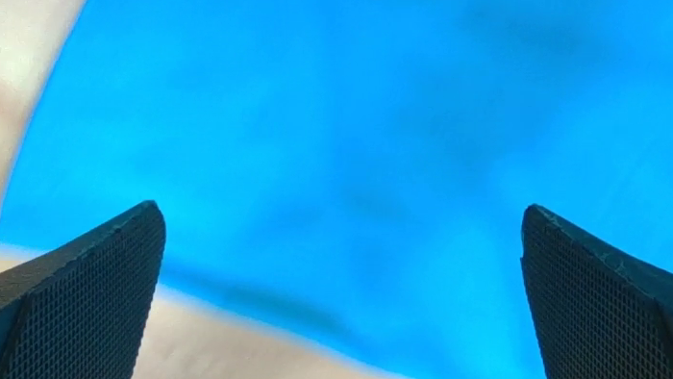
If you measured straight from point x=376, y=272 to point x=465, y=327 with a ruler, what would you get?
[a] 31 millimetres
[b] 110 millimetres
[c] 58 millimetres
[d] 209 millimetres
[c] 58 millimetres
If you measured straight from point x=485, y=222 to point x=442, y=347 with a ruler, what would you get?
[a] 50 millimetres
[b] 33 millimetres
[c] 76 millimetres
[c] 76 millimetres
If you measured straight from point x=503, y=307 to point x=3, y=366 with a ruler, what would you get?
[a] 236 millimetres
[b] 127 millimetres
[c] 438 millimetres
[a] 236 millimetres
So which is further, point x=3, y=366 or point x=503, y=307?
[a] point x=503, y=307
[b] point x=3, y=366
[a] point x=503, y=307
Is point x=442, y=347 or is point x=485, y=222 the farther one from the camera?
[a] point x=442, y=347
[b] point x=485, y=222
[a] point x=442, y=347
Who's closer to the camera, point x=186, y=264 or point x=465, y=327?
[a] point x=186, y=264
[b] point x=465, y=327
[a] point x=186, y=264
How much distance separates the camera from point x=376, y=272?
[a] 143 millimetres
[b] 262 millimetres
[b] 262 millimetres
